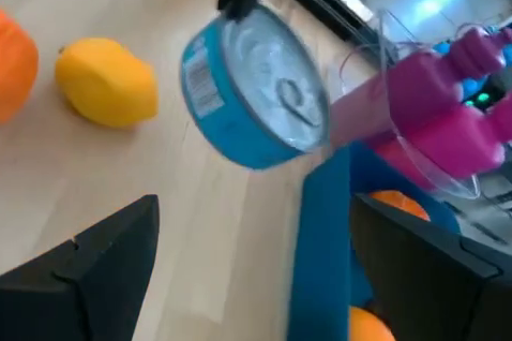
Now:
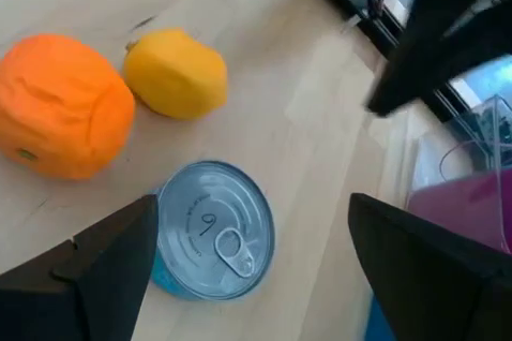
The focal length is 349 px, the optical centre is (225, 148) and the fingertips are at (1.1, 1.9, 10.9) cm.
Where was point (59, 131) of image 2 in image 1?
out of view
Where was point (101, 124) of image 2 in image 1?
[2, 61]
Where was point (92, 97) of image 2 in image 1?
out of view
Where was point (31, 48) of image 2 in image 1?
out of view
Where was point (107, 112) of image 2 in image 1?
[5, 48]
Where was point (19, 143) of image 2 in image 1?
out of view
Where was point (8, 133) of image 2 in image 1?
out of view
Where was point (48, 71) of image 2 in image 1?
out of view
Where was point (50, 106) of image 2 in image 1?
out of view
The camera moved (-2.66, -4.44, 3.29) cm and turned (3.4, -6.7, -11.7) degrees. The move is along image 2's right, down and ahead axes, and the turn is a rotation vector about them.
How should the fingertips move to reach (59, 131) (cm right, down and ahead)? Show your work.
Same point in image 1: out of view, so can't triangulate
Estimated depth ≈ 15.3 cm
Right of the camera = (x - centre x) × depth / focal length = (59 - 225) × 15.3 / 349 = -7.3 cm
Down from the camera = (y - centre y) × depth / focal length = (131 - 148) × 15.3 / 349 = -0.7 cm
Offset = (right, down, depth) - fingertips = (-7.3, -0.7, 15.3) - (1.1, 1.9, 10.9) = (-8.4, -2.6, 4.4) cm
Would the fingertips close on that exact spot? no
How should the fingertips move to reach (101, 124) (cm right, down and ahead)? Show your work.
Same point in image 1: (2, 61)
Lens distortion: small
Without the rotation = (2, 61) rotated by (-3.4, 6.7, 11.7) degrees = (76, 51)
Shift in y = 51 - 124 = -73 px
Pixels from centre = 51 - 148 = -97 px
Depth = (focal length × move down - pixels from centre × move ahead) / shift = (349 × (-4.44) - (-97) × 3.29) / (-73) = (-1549.56 - (-319.13)) / (-73) = -1230.43 / (-73) = 16.9 cm
Right of the camera = (x - centre x) × depth / focal length = (101 - 225) × 16.9 / 349 = -6.0 cm
Down from the camera = (y - centre y) × depth / focal length = (124 - 148) × 16.9 / 349 = -1.2 cm
Offset = (right, down, depth) - fingertips = (-6.0, -1.2, 16.9) - (1.1, 1.9, 10.9) = (-7.1, -3.1, 6.0) cm
Would the fingertips close on that exact spot? no
